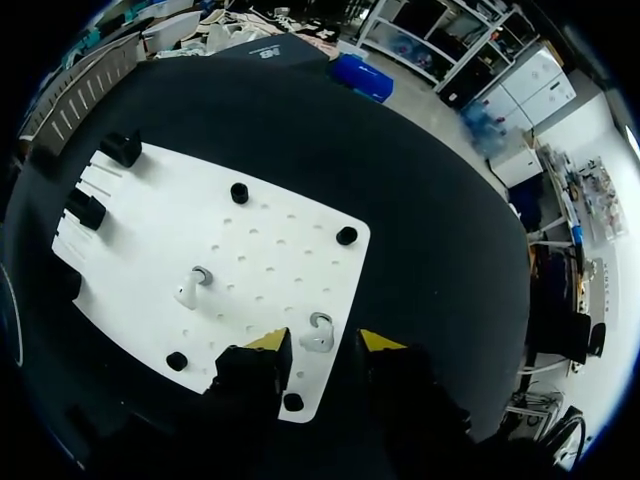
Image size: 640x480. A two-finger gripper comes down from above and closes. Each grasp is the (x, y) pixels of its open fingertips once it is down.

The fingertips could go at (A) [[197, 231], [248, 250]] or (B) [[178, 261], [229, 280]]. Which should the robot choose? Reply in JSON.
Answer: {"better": "B", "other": "misses"}

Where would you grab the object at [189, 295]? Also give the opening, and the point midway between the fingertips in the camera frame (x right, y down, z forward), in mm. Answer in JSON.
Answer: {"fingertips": [[176, 275], [221, 299]], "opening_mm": 34, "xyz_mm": [-77, 22, 112]}

